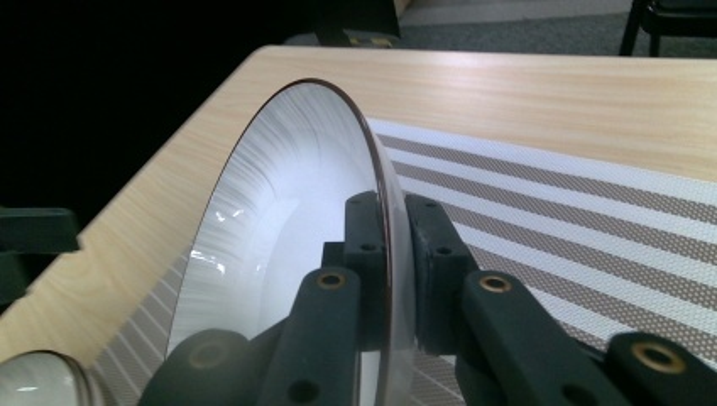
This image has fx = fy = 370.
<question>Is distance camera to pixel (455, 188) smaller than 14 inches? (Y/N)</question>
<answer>Y</answer>
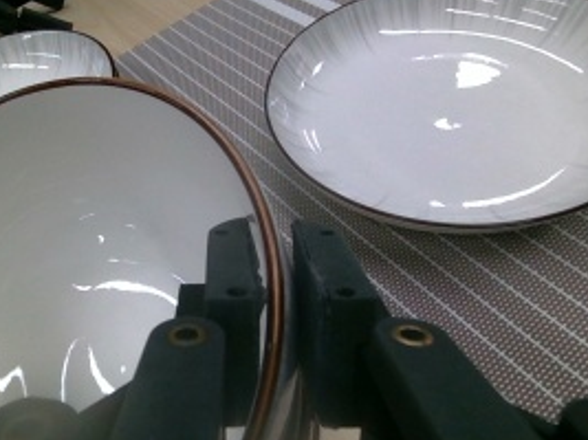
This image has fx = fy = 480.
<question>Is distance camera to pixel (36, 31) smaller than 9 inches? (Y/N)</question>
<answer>N</answer>
